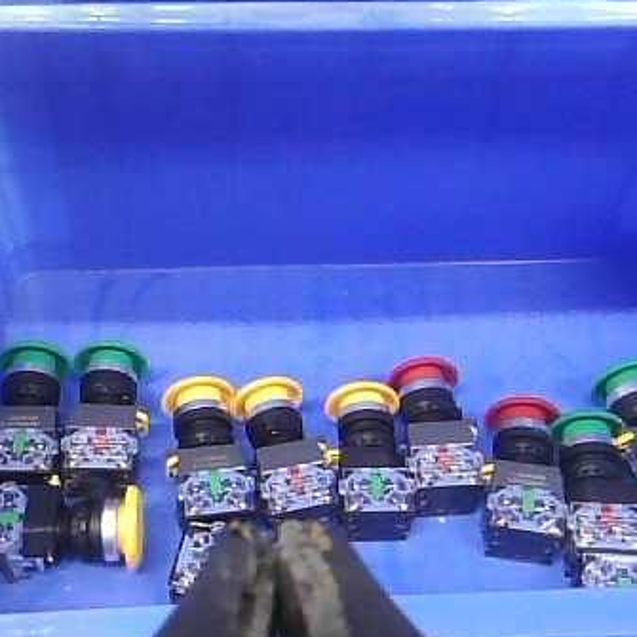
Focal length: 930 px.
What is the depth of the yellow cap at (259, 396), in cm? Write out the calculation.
Physical size ≈ 3.5 cm
Opposite edges: (233, 404), (299, 385)
Size in pixels = sqrt((299 - 233)^2 + (404 - 385)^2) = 69 px
Depth = focal length * physical size / size in pixels = 930 * 3.5 / 69 = 47.2 cm
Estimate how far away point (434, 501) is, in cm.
45.0
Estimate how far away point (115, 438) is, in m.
0.45
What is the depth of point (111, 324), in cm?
53.6
